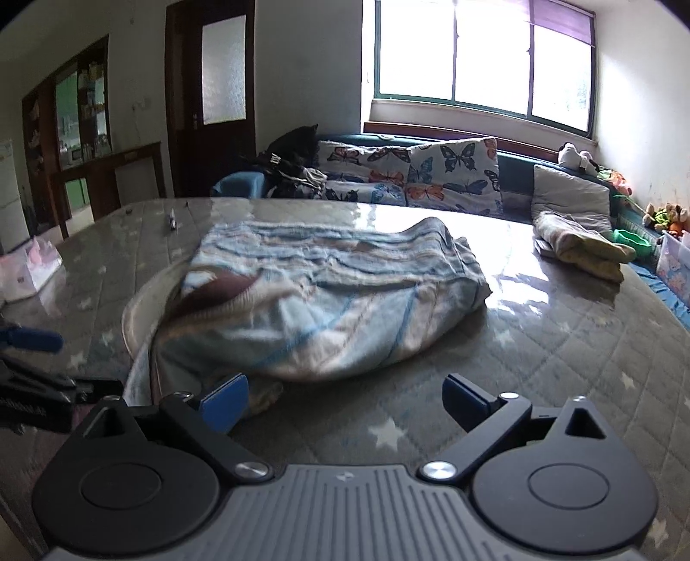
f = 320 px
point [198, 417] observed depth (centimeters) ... 8
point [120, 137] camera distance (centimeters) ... 226
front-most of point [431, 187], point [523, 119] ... point [431, 187]
